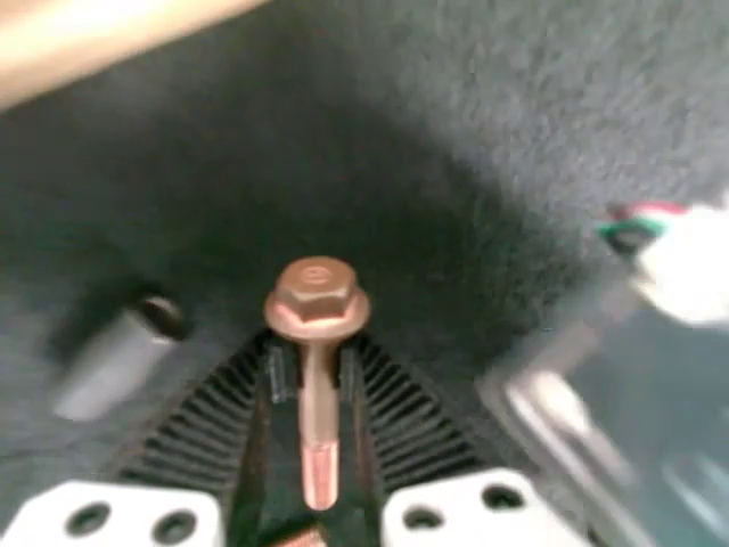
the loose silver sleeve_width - 19 mm
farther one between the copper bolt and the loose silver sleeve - the loose silver sleeve
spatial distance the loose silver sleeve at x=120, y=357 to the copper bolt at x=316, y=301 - 66 mm
